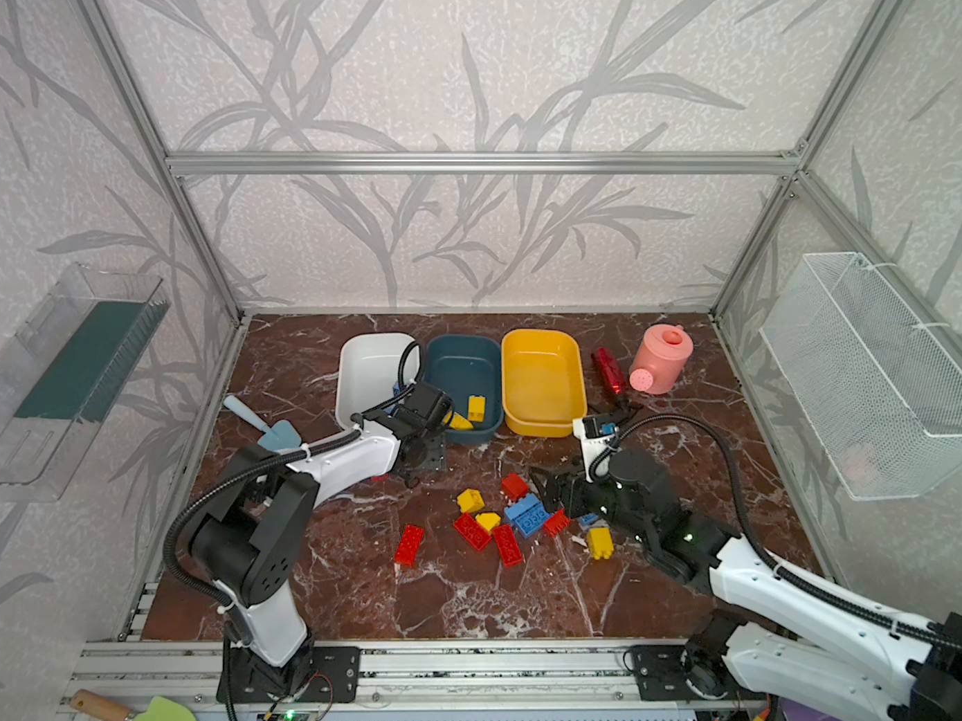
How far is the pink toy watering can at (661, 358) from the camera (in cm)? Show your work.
Edges: (637, 351), (685, 365)
Physical size ≈ 10.6 cm
Size in the image = √((685 - 637)² + (365 - 351)²) = 50 px
Focal length ≈ 510 px
Depth = focal length × physical size / size in the image = 510 × 10.6 / 50 = 108.1 cm
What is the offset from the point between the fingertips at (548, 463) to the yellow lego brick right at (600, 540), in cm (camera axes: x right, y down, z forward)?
9.2, 13.5, 3.1
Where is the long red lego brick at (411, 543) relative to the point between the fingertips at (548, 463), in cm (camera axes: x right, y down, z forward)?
-22.3, 14.6, 4.7
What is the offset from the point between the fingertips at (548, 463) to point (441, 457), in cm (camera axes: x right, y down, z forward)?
-17.3, -0.1, 3.8
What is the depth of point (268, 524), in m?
0.476
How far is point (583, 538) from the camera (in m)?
0.881
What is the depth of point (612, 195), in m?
1.047
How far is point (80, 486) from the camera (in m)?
0.780
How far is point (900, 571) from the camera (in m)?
0.778
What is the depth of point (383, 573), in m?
0.848
